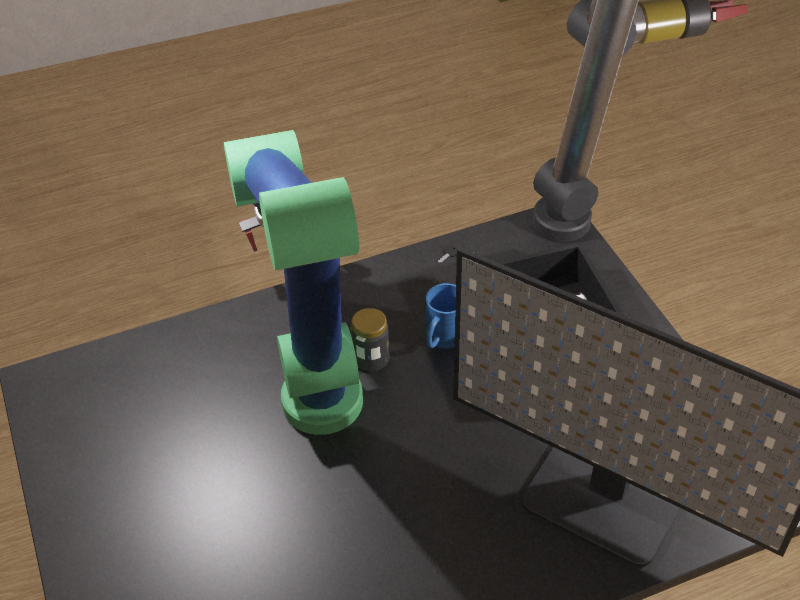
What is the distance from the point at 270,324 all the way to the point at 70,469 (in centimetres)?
43.1

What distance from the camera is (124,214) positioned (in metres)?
3.499

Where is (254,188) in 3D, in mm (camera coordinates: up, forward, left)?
(166, 1638, 216)

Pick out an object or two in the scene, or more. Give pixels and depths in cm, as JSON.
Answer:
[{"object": "monitor", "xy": [625, 416], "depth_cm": 156.1}, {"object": "mug", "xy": [439, 320], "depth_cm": 189.5}]

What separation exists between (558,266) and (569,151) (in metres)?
0.211

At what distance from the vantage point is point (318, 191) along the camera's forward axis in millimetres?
1426

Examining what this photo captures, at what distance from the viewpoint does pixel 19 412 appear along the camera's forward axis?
6.131 ft

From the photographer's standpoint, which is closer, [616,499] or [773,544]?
[773,544]

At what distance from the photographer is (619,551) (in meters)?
1.654

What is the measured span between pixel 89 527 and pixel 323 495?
366mm

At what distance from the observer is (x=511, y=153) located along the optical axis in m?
3.666

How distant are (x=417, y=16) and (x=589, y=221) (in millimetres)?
2336

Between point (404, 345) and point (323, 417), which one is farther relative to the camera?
point (404, 345)

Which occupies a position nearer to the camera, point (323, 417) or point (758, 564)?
point (323, 417)

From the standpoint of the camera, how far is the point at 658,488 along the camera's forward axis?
5.339ft

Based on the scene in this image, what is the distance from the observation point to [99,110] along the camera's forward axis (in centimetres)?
387.1

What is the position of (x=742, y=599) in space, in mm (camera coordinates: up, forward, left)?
(-694, 2555, -794)

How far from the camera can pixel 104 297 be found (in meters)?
3.253
